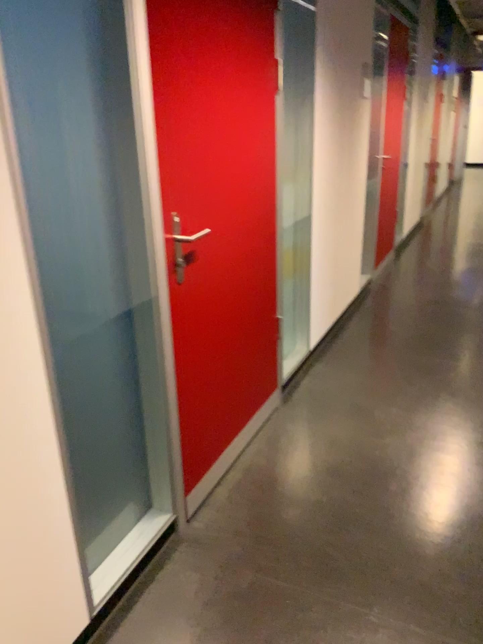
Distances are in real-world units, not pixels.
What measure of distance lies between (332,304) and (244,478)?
1727 millimetres

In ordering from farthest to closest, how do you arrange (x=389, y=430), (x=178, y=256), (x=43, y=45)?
(x=389, y=430) > (x=178, y=256) > (x=43, y=45)

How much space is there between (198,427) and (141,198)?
0.92 m

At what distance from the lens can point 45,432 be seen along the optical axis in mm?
1266

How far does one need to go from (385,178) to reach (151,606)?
4166 mm

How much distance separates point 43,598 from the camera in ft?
4.39

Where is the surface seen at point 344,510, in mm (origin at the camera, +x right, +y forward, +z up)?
(393, 2031, -738)

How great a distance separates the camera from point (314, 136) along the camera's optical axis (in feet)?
9.34

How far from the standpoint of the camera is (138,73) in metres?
1.44

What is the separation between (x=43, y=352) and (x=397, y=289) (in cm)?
381

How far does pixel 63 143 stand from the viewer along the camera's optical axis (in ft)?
4.43

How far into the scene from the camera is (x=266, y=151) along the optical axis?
2311mm

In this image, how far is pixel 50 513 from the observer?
1.32 m

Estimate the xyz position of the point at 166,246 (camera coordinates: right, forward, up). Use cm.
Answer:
(-23, 166, 21)

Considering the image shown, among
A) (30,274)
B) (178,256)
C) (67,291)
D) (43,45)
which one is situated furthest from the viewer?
(178,256)

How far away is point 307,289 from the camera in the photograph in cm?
305

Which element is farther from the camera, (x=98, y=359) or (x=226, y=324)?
(x=226, y=324)

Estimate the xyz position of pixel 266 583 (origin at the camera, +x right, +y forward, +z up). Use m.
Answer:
(0.08, 1.73, -0.86)

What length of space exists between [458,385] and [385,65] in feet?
9.19

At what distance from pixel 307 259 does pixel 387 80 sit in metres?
2.40

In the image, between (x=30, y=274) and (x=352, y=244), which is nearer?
(x=30, y=274)

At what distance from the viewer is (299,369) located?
311 centimetres

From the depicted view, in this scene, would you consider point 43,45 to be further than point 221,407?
No
